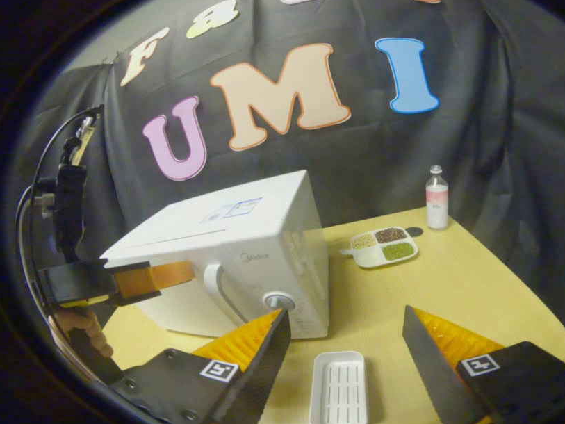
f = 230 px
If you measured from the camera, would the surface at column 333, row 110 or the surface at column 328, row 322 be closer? the surface at column 328, row 322
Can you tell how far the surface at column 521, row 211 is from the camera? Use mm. 431 mm
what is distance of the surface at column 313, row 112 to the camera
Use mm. 559 mm
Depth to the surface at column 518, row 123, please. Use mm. 346 mm
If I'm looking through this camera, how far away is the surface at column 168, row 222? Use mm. 407 mm
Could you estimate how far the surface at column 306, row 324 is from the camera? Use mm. 290 mm
